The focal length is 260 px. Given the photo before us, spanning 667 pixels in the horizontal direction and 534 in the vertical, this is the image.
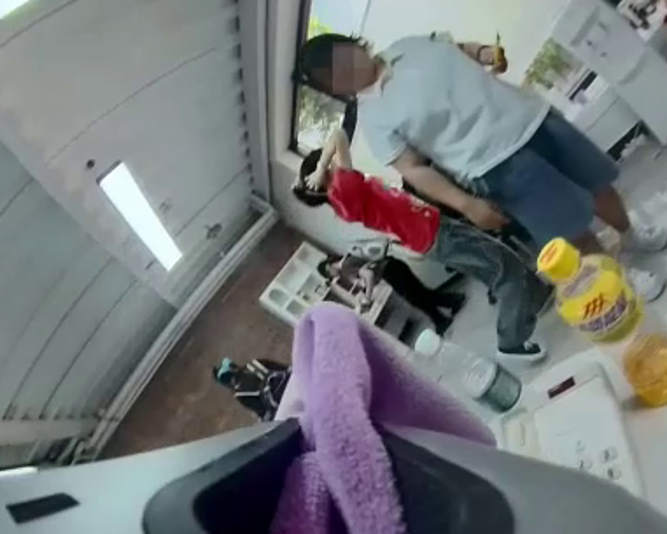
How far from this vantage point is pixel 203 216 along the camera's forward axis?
9.884 ft

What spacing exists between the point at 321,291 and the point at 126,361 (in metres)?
2.84

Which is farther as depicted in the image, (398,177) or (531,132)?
(398,177)

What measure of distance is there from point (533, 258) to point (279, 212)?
339.6 cm

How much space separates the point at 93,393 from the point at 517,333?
429.0cm

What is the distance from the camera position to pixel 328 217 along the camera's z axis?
3.50 metres

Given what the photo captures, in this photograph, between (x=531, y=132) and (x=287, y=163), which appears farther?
(x=287, y=163)

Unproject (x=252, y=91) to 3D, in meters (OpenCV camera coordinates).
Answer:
(-0.795, -1.770, 2.346)

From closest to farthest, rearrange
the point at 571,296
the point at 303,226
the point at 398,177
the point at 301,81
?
the point at 571,296 → the point at 301,81 → the point at 398,177 → the point at 303,226

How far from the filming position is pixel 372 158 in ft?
9.40

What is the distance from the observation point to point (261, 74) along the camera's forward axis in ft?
7.17

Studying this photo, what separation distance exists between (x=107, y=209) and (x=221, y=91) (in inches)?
57.36

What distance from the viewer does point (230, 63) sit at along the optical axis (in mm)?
2005

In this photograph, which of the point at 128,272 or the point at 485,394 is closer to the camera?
the point at 485,394

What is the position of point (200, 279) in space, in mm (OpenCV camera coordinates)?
(-1926, 155, 3556)

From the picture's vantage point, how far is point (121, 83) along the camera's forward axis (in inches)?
50.13

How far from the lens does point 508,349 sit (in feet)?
3.94

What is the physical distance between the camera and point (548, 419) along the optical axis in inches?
9.57

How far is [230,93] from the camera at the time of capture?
2.25m

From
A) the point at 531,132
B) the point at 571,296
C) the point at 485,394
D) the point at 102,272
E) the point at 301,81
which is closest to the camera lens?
the point at 571,296

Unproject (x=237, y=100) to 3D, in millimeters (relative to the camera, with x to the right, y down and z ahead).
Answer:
(-971, -1719, 2393)

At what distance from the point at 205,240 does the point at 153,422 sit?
251.6 cm

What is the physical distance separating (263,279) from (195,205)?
1.41m
